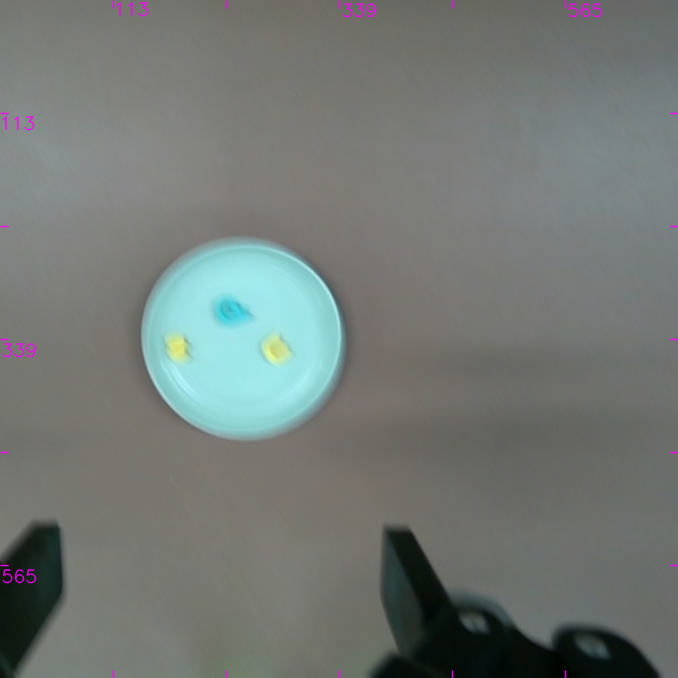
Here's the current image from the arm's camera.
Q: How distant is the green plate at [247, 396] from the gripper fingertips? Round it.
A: About 41cm from the green plate at [247, 396].
